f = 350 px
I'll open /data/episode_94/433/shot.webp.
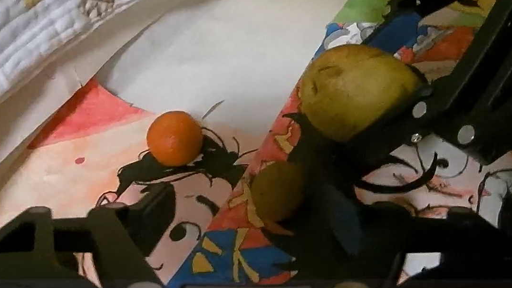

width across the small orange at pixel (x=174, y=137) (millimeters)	34
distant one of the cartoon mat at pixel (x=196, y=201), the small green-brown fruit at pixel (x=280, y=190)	cartoon mat
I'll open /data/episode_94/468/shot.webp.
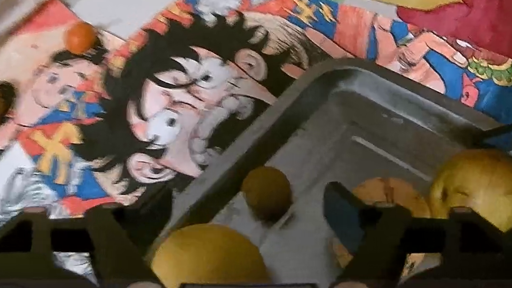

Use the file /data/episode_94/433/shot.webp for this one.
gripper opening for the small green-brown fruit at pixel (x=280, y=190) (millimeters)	26
